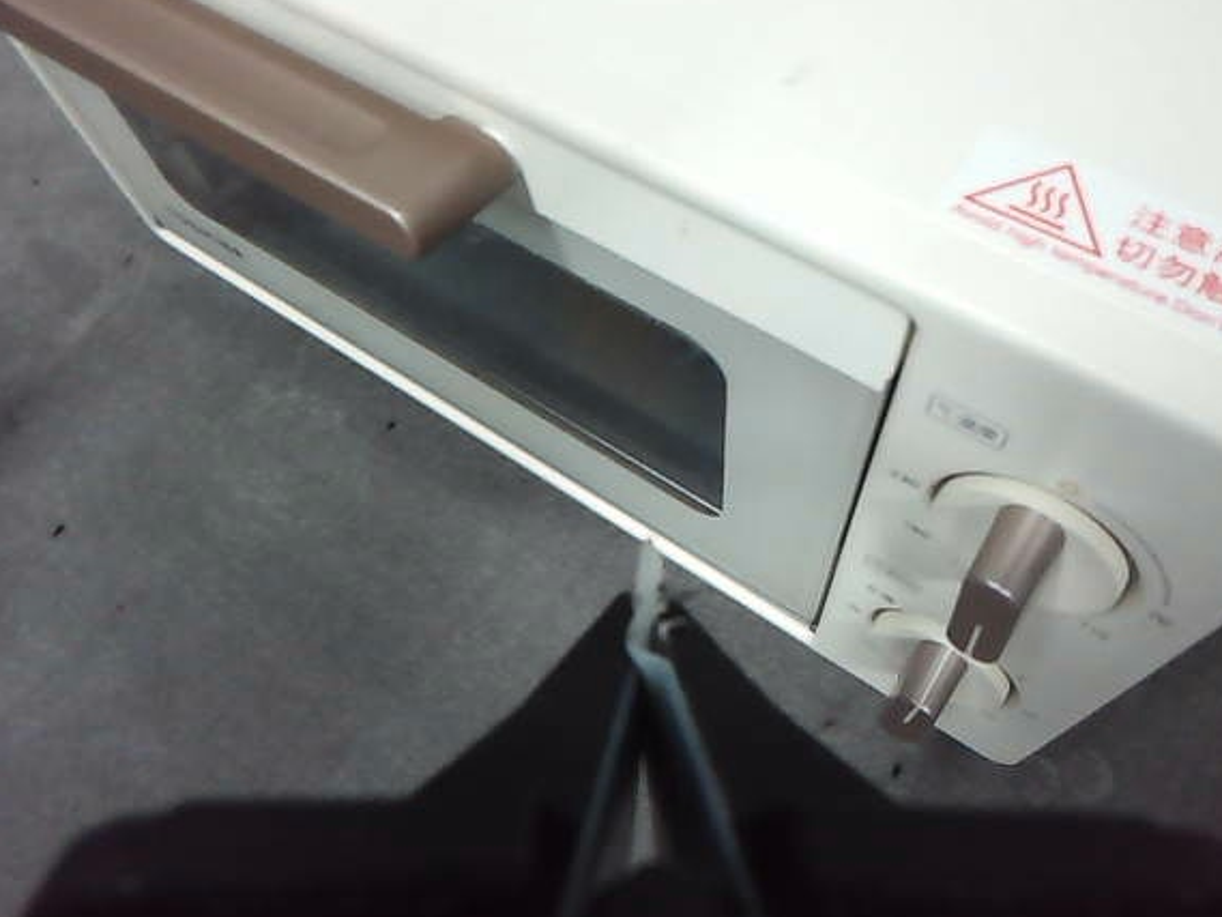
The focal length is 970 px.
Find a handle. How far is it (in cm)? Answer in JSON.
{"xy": [404, 177], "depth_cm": 17.2}
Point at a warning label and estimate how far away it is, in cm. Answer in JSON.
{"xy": [1216, 278], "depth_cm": 14.0}
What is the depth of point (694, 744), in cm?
8.9
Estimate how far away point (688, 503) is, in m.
0.268
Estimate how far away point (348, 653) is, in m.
0.322
